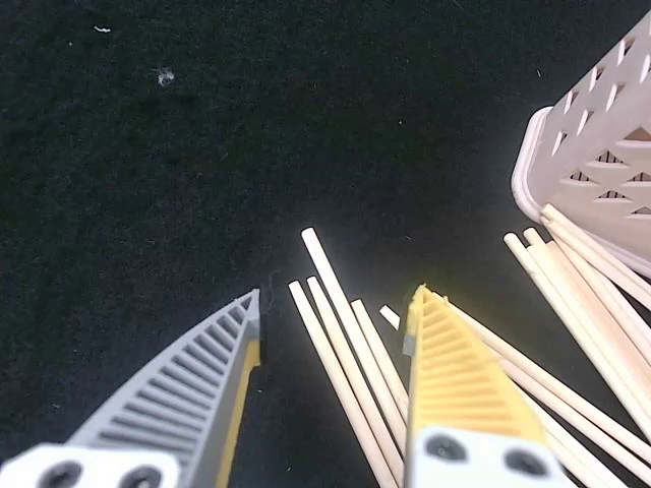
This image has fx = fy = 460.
Which one is farther, camera-wise: the spot at column 422, row 412 or the spot at column 498, row 280?

The spot at column 498, row 280

The spot at column 177, row 195 — depth (meters)?

About 0.192 m

I want to know how far the spot at column 228, row 191 is from the camera. Answer in meters.

About 0.196 m

Determine whether the spot at column 63, row 170 or the spot at column 220, row 350 is closer to the camera.

The spot at column 220, row 350

distance camera the spot at column 235, row 367
Answer in meters.

About 0.103 m

